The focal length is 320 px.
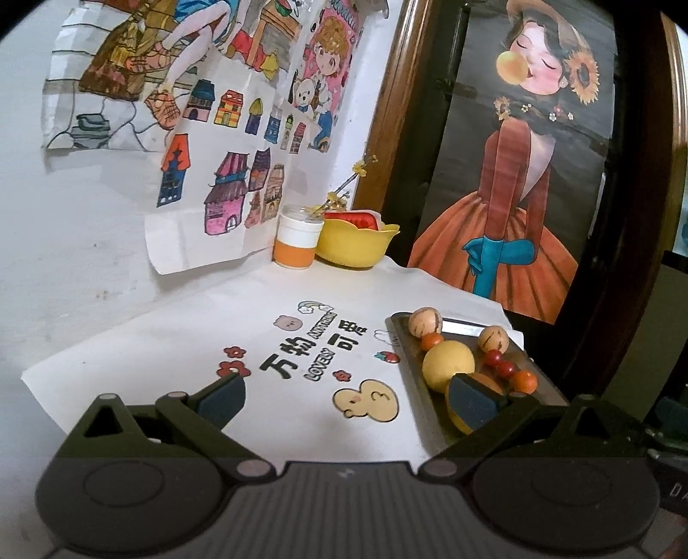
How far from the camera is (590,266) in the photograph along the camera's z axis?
88.9cm

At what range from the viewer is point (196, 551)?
0.03 m

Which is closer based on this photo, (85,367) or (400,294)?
(85,367)

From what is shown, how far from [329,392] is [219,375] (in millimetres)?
100

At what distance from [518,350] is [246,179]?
1.527 feet

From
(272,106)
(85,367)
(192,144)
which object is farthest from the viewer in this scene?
(272,106)

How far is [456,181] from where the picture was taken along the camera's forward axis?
3.005 ft

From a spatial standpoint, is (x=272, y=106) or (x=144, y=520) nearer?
(x=144, y=520)

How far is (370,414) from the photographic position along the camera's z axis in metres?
0.26

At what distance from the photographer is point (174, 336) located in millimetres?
287

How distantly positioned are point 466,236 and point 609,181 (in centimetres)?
60.9

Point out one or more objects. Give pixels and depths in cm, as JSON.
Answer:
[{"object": "tray", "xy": [412, 369], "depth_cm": 33.0}, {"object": "lemon", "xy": [449, 366], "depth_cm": 29.7}]

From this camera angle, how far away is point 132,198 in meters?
0.25

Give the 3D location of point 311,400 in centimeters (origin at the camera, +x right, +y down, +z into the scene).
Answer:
(-3.1, 8.7, 26.3)

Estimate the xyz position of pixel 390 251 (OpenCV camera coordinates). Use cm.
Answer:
(14.4, -15.8, 103.8)

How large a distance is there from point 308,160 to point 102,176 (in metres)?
0.47

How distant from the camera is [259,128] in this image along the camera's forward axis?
1.258 ft

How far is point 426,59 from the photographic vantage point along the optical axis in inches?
29.73
